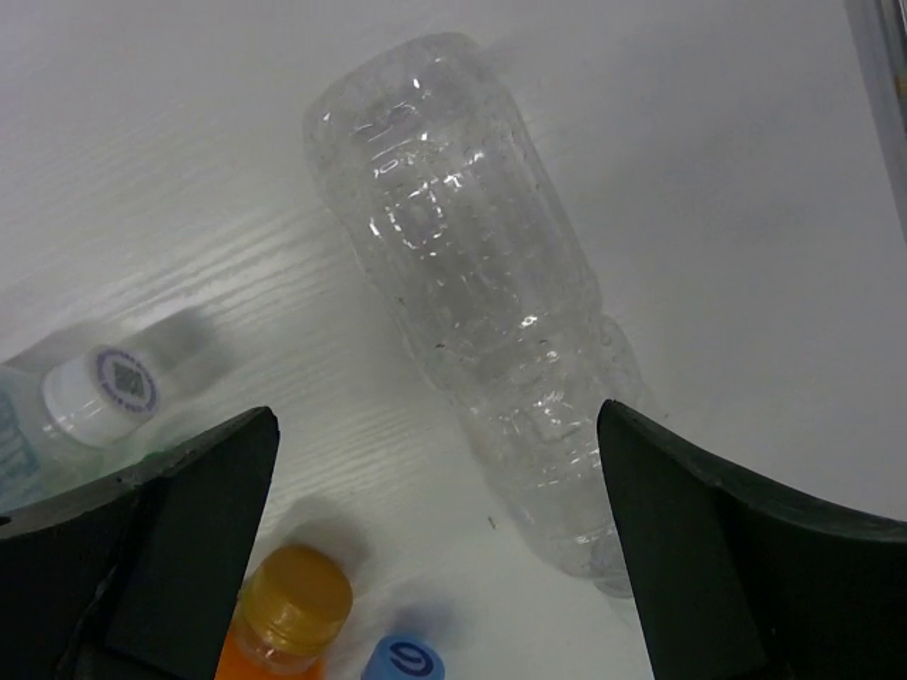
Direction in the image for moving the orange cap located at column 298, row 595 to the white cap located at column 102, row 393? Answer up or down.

Up.

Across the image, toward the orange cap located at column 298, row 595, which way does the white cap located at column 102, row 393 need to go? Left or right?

Right.

